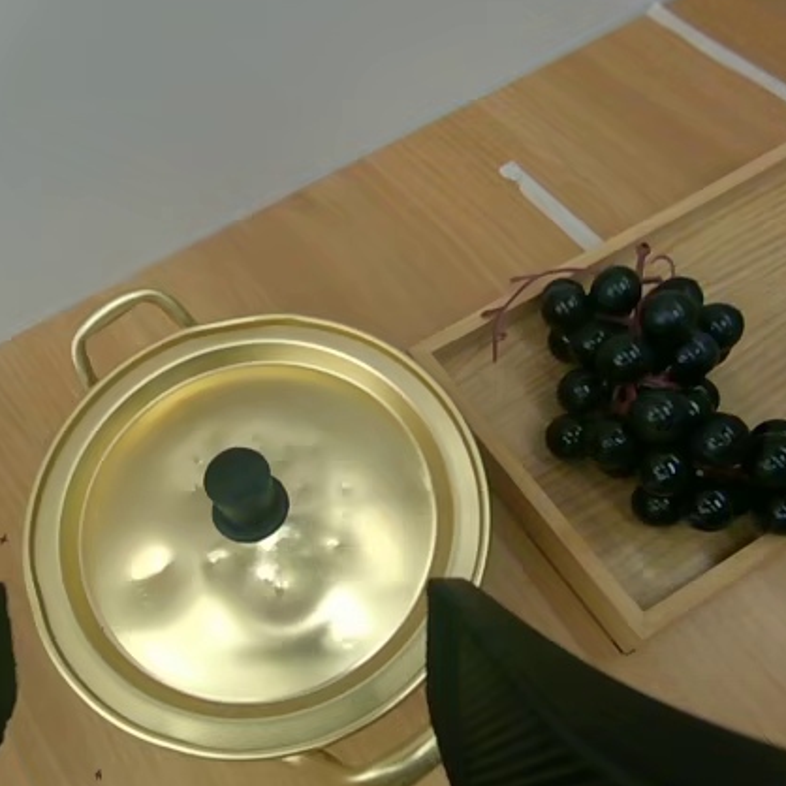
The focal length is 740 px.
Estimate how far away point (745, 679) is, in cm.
28.2
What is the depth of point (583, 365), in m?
0.313
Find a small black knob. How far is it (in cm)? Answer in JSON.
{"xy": [247, 493], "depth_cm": 23.8}
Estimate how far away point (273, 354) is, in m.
0.299
